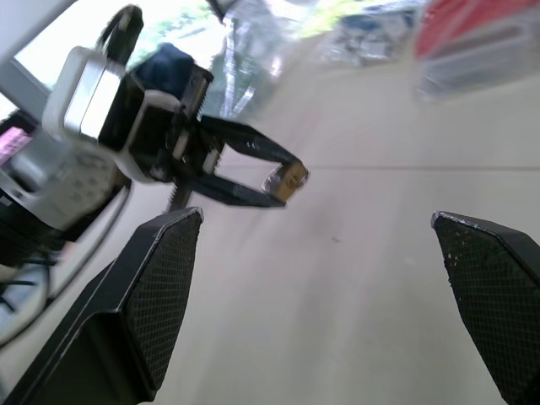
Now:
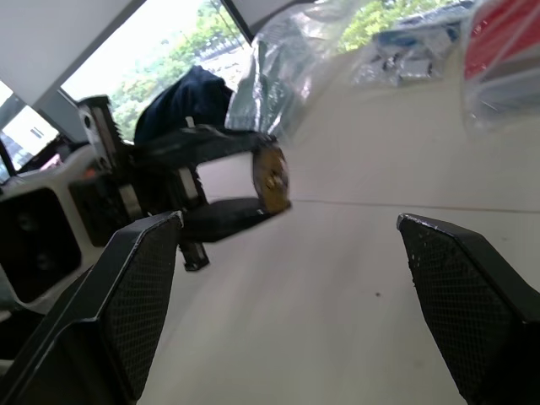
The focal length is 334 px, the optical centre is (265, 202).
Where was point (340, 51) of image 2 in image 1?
[308, 31]
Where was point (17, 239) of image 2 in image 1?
moved
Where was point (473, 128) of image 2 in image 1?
[421, 101]
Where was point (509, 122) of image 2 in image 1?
[449, 96]
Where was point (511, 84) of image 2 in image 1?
[453, 64]
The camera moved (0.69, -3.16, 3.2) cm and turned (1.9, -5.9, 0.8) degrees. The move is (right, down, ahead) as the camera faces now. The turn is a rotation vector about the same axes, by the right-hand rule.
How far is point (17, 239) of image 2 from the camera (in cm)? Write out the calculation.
In image 1: it moved, so can't triangulate
Estimated depth ≈ 12.9 cm
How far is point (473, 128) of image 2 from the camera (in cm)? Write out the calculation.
In image 1: (421, 101)
Lens distortion: small
Without the rotation = (421, 101) rotated by (-1.9, 5.9, -0.8) degrees = (462, 105)
Disparity in y = 105 − 128 = -23 px
Pixels from centre = 105 − 202 = -97 px
Depth = (focal length × move down − pixels from centre × move ahead) / disparity = (334 × (-3.16) − (-97) × 3.2) / (-23) = (-1055.44 − (-310.4)) / (-23) = -745.04 / (-23) = 32.4 cm
